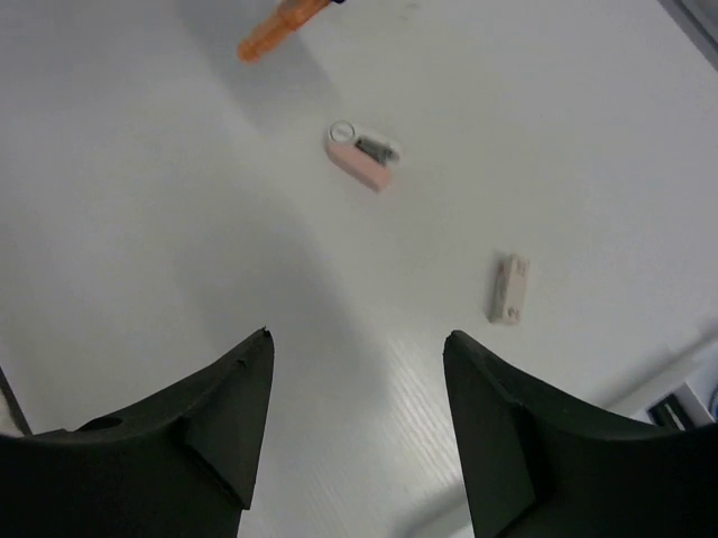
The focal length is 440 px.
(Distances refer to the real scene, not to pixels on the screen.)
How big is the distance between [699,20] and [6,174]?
683 millimetres

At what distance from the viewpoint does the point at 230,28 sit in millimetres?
422

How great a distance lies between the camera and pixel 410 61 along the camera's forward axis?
42.0 centimetres

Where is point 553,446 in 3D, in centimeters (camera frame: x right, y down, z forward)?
(2.8, 2.6, 6.6)

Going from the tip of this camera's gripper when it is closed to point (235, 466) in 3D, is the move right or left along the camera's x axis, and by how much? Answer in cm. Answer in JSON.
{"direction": "left", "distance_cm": 2.8}

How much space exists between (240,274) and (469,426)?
300 millimetres

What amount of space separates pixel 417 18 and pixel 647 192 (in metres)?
0.273

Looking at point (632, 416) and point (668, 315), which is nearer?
point (632, 416)

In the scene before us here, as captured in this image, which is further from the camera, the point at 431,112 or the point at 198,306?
the point at 431,112

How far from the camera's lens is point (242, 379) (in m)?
0.108

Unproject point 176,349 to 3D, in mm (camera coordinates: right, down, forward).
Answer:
(-159, 62, 367)

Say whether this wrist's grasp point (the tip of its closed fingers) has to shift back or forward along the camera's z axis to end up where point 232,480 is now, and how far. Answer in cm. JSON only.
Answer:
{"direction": "back", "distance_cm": 5.0}

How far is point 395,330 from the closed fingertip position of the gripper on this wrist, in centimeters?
22.8

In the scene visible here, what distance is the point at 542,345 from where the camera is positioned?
37.4cm

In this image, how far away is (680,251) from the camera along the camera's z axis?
39.1cm

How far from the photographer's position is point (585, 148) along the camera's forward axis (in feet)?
1.336

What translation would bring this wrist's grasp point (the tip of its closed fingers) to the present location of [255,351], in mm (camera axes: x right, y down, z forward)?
(-28, 0, -27)

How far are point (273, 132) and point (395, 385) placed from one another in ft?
0.820

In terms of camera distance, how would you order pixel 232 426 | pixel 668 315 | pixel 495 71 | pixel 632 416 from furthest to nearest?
pixel 495 71 → pixel 668 315 → pixel 632 416 → pixel 232 426

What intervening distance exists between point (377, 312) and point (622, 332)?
21.1cm

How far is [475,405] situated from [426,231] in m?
0.290

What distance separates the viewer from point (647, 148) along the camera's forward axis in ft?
1.343

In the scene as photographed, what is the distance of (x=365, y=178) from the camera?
0.379 metres

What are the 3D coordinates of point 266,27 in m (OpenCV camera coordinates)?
(-0.057, -0.140, 0.247)

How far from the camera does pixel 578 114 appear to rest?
41.3 cm

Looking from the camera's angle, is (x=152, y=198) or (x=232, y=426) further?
(x=152, y=198)

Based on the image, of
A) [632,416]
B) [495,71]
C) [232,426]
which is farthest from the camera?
[495,71]
